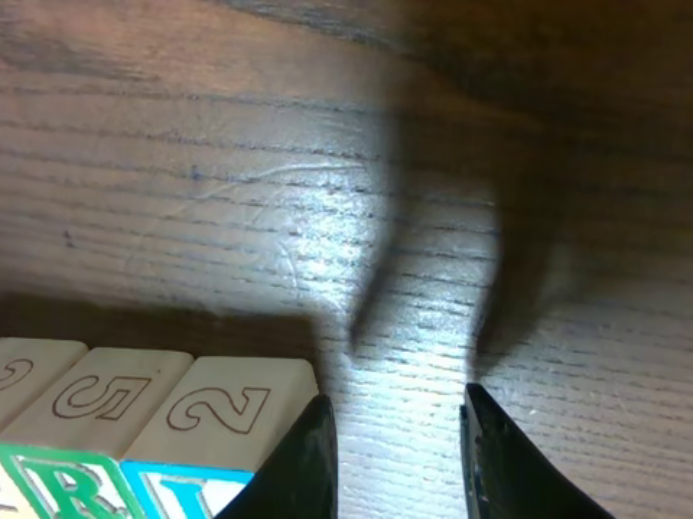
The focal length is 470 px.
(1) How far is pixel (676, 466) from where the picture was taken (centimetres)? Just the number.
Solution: 9.9
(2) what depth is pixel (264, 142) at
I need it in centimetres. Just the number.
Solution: 8.7
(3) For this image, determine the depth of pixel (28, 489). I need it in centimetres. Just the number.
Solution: 10.5
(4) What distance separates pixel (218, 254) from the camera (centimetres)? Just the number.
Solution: 10.2
